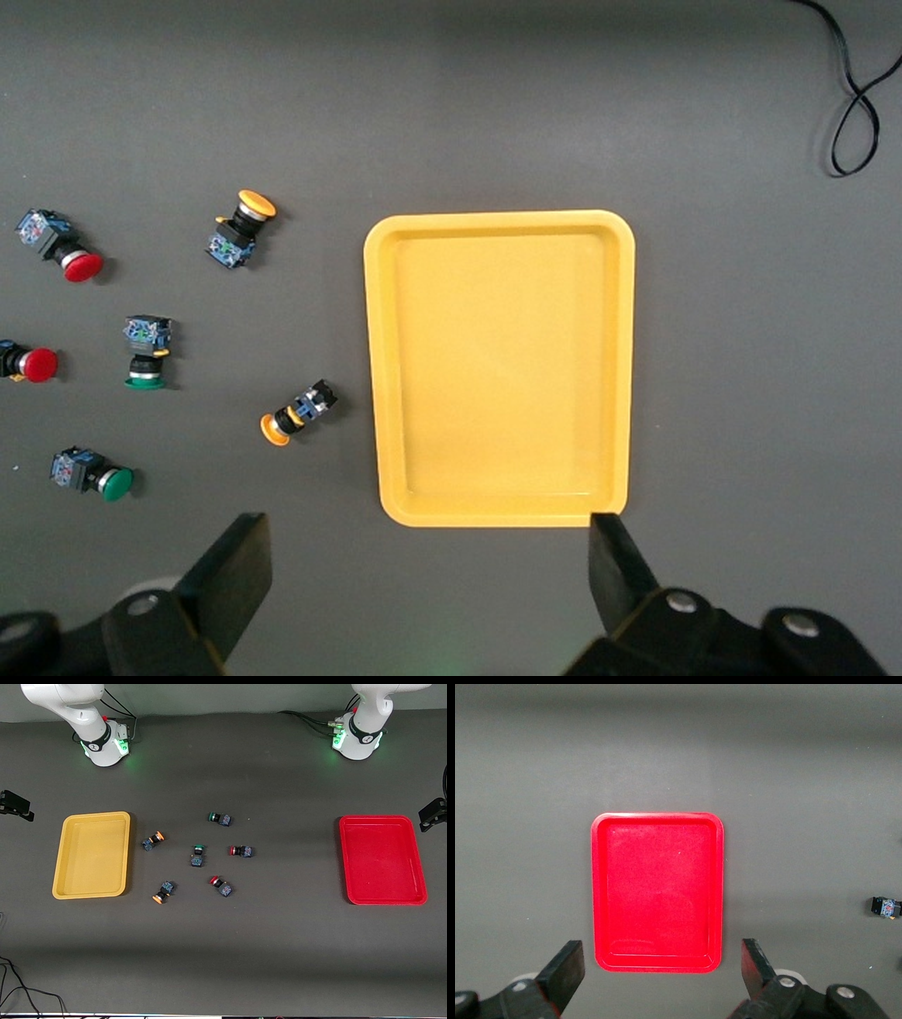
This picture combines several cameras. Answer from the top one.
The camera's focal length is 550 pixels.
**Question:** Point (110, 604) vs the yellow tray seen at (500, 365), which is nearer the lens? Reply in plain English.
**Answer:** I'd say the yellow tray seen at (500, 365).

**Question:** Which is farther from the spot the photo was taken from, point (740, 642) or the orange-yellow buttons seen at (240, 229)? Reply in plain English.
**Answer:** That would be the orange-yellow buttons seen at (240, 229).

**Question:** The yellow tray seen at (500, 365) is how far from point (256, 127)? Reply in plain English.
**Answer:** The distance is about 351 millimetres.

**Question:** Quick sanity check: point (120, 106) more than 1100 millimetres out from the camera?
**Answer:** No

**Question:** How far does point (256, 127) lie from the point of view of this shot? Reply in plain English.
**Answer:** Estimated at 553 millimetres.

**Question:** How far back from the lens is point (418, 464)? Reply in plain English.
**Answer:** 609 millimetres from the camera.

